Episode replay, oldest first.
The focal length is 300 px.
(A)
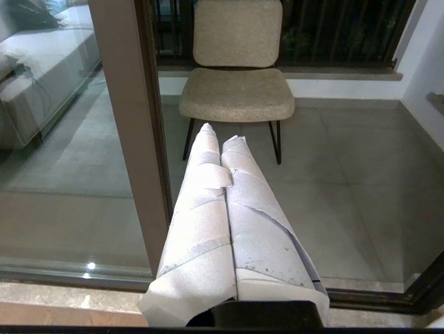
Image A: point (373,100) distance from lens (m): 2.18
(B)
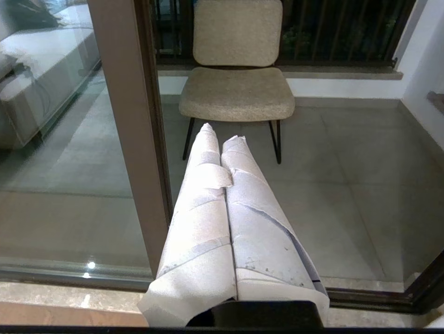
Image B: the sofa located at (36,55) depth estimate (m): 0.56
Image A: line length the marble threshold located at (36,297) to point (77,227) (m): 0.41
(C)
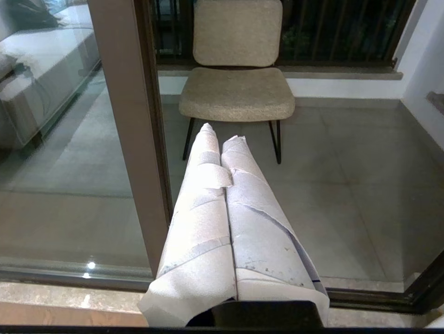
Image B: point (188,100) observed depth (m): 1.57
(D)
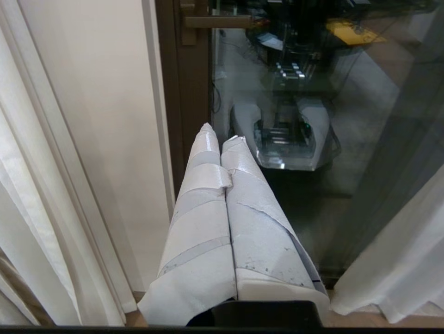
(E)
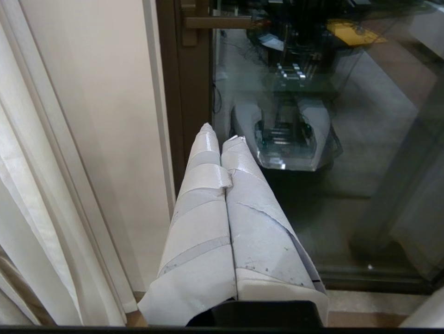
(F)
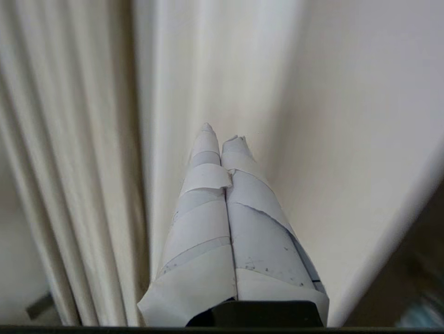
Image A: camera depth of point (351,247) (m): 1.39
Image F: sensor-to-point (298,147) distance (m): 0.47
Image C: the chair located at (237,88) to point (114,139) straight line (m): 1.10
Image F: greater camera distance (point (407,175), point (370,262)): point (370,262)
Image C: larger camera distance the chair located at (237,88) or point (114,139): chair located at (237,88)
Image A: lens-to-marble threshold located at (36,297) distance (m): 1.06
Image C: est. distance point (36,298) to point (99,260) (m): 0.30
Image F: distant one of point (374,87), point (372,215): point (372,215)
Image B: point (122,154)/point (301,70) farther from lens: point (301,70)
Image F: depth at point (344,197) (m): 0.48
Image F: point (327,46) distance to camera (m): 0.38
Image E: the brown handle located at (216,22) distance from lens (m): 0.54
